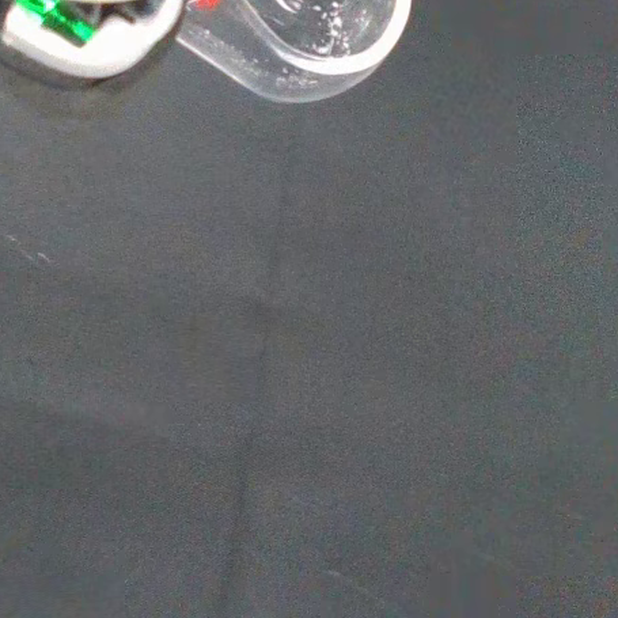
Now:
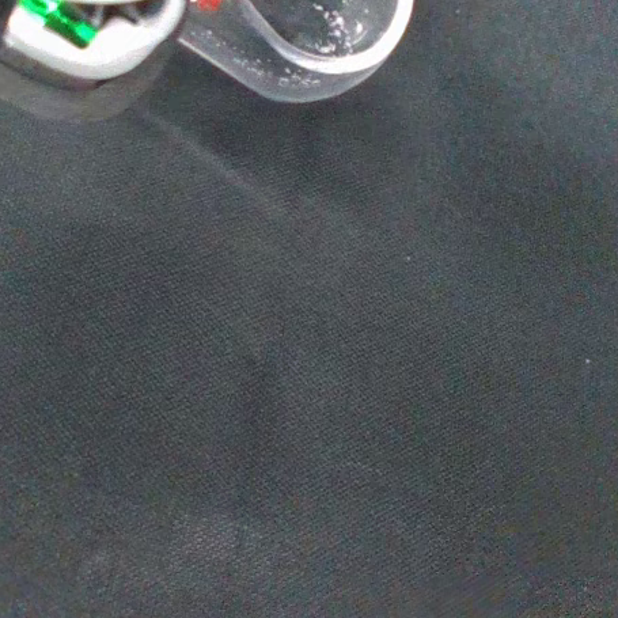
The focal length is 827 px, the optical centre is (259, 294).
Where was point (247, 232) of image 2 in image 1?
[271, 201]
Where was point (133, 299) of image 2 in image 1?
[229, 223]
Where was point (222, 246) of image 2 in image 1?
[261, 206]
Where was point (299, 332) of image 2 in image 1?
[294, 240]
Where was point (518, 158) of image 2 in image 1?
[382, 179]
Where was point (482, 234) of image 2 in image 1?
[368, 209]
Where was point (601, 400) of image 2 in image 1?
[419, 278]
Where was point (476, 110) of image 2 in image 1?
[364, 159]
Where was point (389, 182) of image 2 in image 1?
[328, 186]
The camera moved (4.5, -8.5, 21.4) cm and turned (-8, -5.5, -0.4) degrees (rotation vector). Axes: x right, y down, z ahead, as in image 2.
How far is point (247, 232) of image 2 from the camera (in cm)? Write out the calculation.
Match in image 1: (271, 201)
Lens distortion: small
With the camera's turn undone = (271, 201) rotated by (8, 5.5, 0.4) degrees = (353, 81)
Disparity in y = 81 - 232 = -151 px
Pixels from centre = 81 - 294 = -213 px
Depth = (focal length × move down - pixels from centre × move ahead) / disparity = (827 × (-8.5) - (-213) × 21.4) / (-151) = (-7029.5 - (-4558.2)) / (-151) = -2471.3 / (-151) = 16.4 cm
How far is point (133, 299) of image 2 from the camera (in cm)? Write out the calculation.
Match in image 1: (229, 223)
Lens distortion: small
With the camera's turn undone = (229, 223) rotated by (8, 5.5, 0.4) degrees = (310, 104)
Disparity in y = 104 - 299 = -195 px
Pixels from centre = 104 - 294 = -190 px
Depth = (focal length × move down - pixels from centre × move ahead) / disparity = (827 × (-8.5) - (-190) × 21.4) / (-195) = (-7029.5 - (-4066)) / (-195) = -2963.5 / (-195) = 15.2 cm
